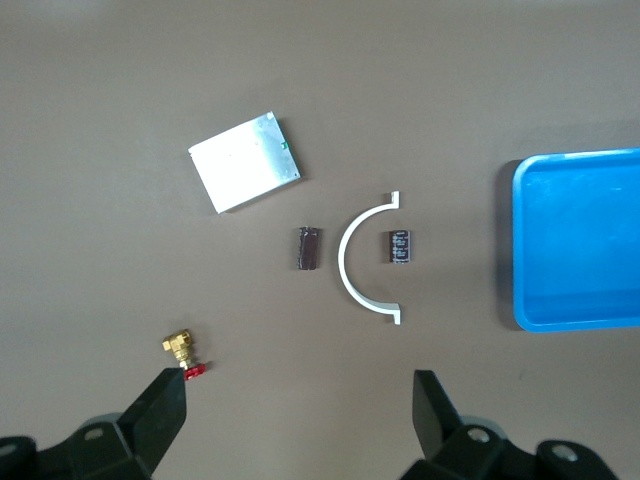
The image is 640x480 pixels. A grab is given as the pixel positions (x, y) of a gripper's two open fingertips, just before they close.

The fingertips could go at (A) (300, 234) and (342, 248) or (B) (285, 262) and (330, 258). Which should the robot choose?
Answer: B

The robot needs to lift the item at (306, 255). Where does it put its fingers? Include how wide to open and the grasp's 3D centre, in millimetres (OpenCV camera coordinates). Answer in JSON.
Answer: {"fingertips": [[293, 246], [323, 248]], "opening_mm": 45, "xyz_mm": [-23, 4, 587]}

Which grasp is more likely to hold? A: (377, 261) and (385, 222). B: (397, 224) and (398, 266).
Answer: B

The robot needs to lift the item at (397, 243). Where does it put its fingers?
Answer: [[381, 245], [414, 244]]

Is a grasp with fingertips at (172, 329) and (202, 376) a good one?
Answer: Yes

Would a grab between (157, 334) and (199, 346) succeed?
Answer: Yes

